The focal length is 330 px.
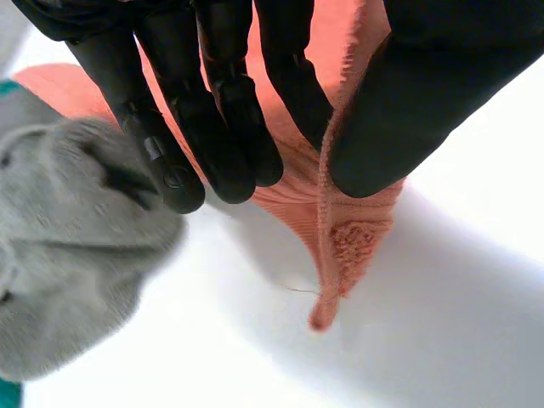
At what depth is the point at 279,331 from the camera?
0.226 m

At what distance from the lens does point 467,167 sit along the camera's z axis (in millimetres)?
215

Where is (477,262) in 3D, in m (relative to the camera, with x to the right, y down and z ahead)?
(0.123, 0.033, 0.200)

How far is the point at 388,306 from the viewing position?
208mm

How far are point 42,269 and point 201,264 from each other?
0.114m

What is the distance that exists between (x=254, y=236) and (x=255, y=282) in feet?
0.109

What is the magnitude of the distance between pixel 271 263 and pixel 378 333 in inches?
3.30

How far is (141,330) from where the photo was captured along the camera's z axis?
0.258m

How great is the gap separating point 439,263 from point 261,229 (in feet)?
0.396

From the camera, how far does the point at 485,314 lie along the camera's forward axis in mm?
191

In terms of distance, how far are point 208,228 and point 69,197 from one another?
0.097 m

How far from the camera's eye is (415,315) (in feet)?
0.663

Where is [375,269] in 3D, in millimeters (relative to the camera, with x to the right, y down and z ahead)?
(66, 41, 215)

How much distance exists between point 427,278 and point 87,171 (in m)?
0.227

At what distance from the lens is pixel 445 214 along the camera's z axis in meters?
0.212

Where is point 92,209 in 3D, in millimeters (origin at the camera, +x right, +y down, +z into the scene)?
(-121, 2, 223)

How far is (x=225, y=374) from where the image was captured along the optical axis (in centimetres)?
23.1

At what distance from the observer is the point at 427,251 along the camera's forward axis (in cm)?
20.9

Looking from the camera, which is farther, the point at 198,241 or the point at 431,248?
the point at 198,241

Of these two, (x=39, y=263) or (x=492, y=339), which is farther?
(x=39, y=263)
